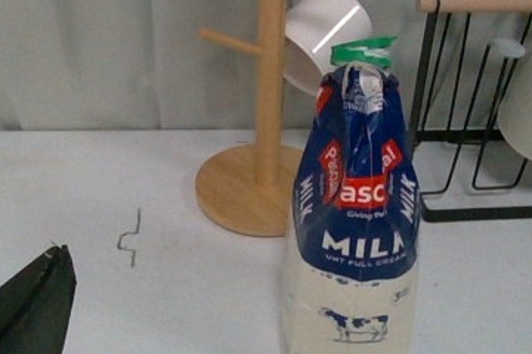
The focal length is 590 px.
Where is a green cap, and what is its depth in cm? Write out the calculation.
Position in the image: (371, 52)
Edges: (331, 53), (389, 53)
Span in pixels = 389 − 331 = 58 px
Real span ≈ 2.8 cm
Depth = focal length × real span ÷ span in pixels = 590 × 2.8 ÷ 58 = 28.5 cm
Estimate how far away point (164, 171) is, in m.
0.56
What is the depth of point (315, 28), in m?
0.46
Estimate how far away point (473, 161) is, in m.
0.57
